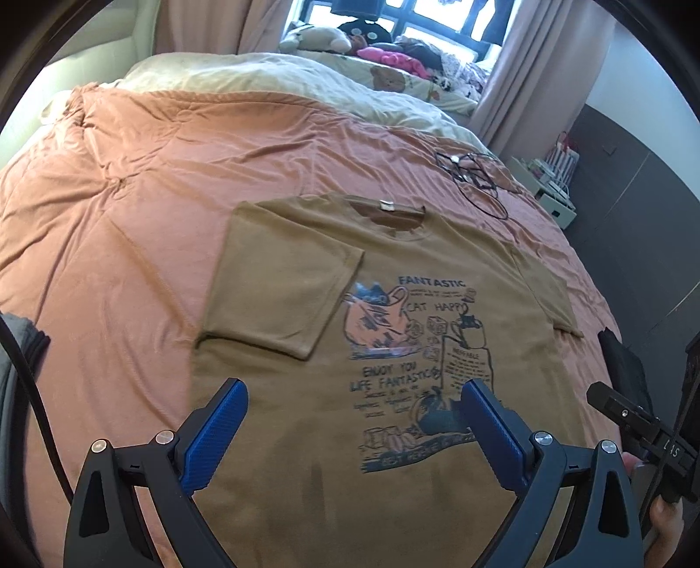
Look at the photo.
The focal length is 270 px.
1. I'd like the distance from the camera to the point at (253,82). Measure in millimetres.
Around 545 millimetres.
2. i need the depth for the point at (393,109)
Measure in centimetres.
Around 76.7 centimetres.
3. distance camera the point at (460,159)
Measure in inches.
Around 27.5 inches.
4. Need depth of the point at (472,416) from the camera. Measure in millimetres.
Around 96 millimetres.
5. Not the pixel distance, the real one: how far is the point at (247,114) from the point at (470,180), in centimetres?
Around 63.9 centimetres.
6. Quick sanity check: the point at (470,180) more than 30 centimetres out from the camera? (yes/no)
Yes.
